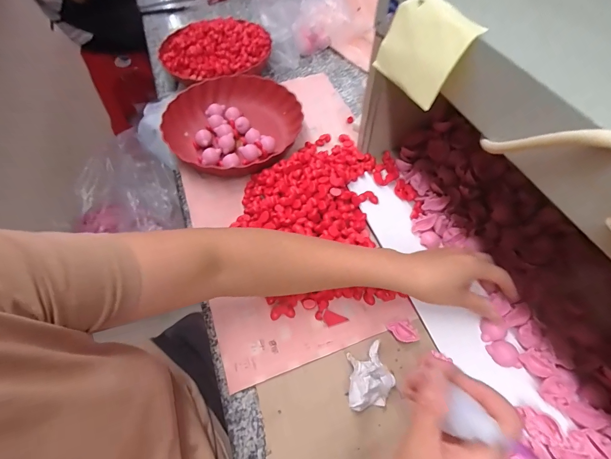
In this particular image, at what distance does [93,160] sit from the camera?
1243mm

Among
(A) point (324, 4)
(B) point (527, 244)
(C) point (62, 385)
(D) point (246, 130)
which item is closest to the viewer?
(C) point (62, 385)

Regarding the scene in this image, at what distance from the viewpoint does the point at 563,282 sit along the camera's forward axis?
39.4 centimetres

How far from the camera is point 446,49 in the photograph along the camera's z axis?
259mm

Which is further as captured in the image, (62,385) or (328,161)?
(328,161)

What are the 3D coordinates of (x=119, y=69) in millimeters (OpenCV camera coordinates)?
(-814, -702, 1357)

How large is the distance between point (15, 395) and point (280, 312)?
25.8 centimetres

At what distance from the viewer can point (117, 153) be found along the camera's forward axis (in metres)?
1.269

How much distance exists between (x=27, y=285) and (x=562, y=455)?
47.1cm

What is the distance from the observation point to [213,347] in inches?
15.28

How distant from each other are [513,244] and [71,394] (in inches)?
19.38

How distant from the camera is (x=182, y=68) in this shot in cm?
64.4

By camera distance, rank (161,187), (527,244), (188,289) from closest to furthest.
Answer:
(188,289)
(527,244)
(161,187)

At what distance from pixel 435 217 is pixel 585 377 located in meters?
0.239

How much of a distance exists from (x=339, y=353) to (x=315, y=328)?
4.2 cm

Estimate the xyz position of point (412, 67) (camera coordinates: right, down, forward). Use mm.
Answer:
(101, -154, 294)

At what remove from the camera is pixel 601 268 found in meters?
0.406

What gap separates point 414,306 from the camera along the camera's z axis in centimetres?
40.4

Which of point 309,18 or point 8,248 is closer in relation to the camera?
point 8,248

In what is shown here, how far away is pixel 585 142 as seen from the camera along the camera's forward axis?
0.622 ft

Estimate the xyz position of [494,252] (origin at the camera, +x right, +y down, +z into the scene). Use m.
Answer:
(0.247, 0.029, 0.404)

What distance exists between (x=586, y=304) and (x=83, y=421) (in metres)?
0.525

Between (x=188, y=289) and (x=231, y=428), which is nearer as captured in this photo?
(x=188, y=289)
